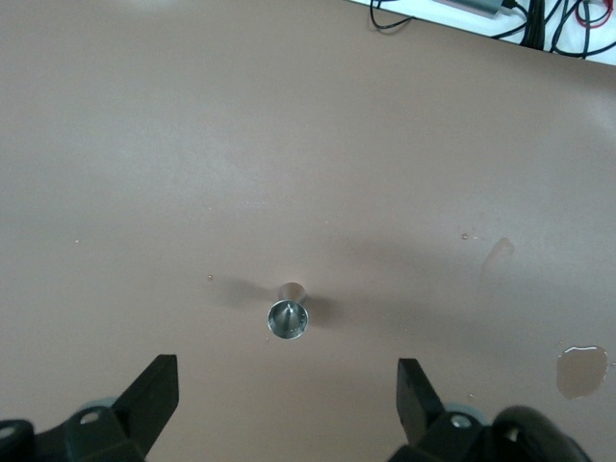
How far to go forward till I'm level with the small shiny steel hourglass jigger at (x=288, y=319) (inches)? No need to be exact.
Roughly 11 inches ahead of the tips.
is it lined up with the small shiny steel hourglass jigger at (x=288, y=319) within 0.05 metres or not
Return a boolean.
false
